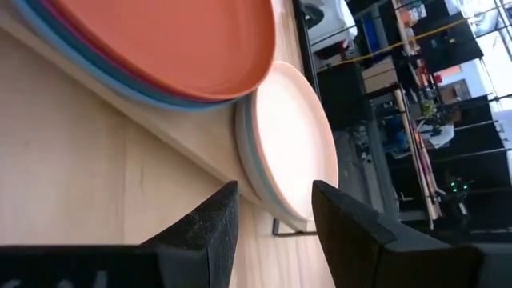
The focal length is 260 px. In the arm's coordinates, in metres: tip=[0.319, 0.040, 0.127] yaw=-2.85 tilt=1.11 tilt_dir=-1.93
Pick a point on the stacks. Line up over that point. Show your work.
Stacks: pixel (294, 148)
Where the gripper would land: (119, 222)
Offset right in the picture ≈ 0.164 m
Offset up in the picture ≈ 0.102 m
Picture right, in the arm's axes = (cos(yaw), sin(yaw)) = (cos(-2.85), sin(-2.85)) = (-0.958, -0.287)
Picture up, in the arm's axes = (-sin(yaw), cos(yaw)) = (0.287, -0.958)
Move = offset right × picture right + offset up × picture up = 0.164 × (-0.958, -0.287) + 0.102 × (0.287, -0.958) = (-0.128, -0.145) m
New position = tip + move = (0.319, 0.040) + (-0.128, -0.145) = (0.191, -0.105) m
Length of the move = √((-0.128)² + (-0.145)²) = 0.193 m
Lined up already (within 0.02 m)? 0.193 ≥ 0.02, so no
